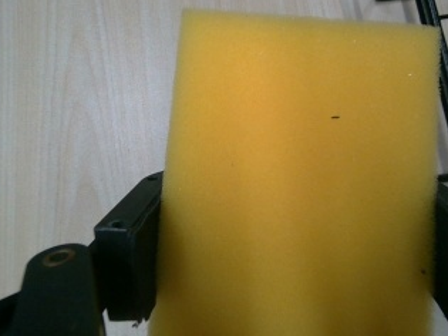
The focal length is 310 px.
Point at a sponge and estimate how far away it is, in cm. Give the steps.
Position in the image: (299, 171)
Opposite edges: (166, 172), (436, 183)
Size in the image = √((436 - 166)² + (183 - 172)²) = 270 px
True size ≈ 6.8 cm
Depth = focal length × true size / size in the image = 310 × 6.8 / 270 = 7.8 cm
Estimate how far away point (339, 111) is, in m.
0.07
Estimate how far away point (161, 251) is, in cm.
7.7
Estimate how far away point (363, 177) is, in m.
0.07
